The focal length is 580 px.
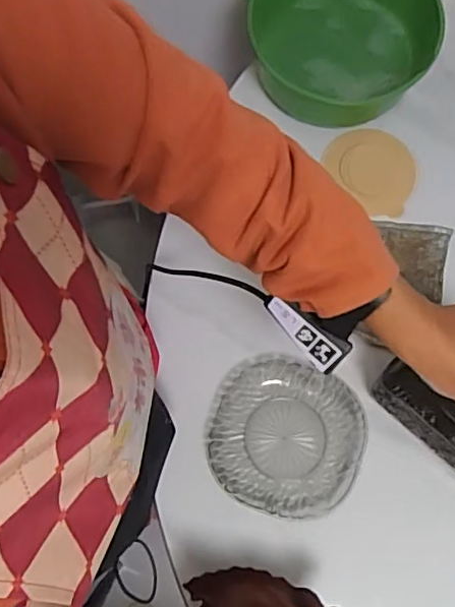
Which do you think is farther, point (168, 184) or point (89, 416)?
point (168, 184)

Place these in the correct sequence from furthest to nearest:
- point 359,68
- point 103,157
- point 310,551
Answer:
point 359,68 → point 310,551 → point 103,157

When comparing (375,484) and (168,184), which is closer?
(168,184)

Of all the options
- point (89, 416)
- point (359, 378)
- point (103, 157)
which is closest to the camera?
point (89, 416)

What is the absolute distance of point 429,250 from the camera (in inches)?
24.82

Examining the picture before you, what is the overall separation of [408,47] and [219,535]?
1.931 ft

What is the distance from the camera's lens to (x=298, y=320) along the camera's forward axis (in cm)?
41.4

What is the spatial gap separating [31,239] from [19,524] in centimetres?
13.4

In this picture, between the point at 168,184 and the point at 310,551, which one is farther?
the point at 310,551

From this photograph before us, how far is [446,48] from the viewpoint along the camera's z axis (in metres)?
0.70

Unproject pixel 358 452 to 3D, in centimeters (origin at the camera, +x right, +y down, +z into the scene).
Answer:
(12.9, 14.9, 56.1)

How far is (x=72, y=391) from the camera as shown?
10.14 inches

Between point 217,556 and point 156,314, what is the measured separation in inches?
10.11

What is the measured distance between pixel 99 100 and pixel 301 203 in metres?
0.13

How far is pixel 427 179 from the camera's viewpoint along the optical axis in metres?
0.68

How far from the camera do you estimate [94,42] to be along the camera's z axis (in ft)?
0.95

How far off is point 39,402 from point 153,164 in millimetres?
162

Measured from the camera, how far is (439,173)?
2.225ft

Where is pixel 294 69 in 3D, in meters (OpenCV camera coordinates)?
(0.076, -0.264, 0.688)

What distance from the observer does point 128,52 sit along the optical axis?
302 millimetres

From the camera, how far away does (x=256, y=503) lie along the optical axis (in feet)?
1.78

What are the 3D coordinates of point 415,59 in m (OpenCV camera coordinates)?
(0.213, -0.274, 0.689)

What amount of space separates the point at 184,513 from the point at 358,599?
0.19 m
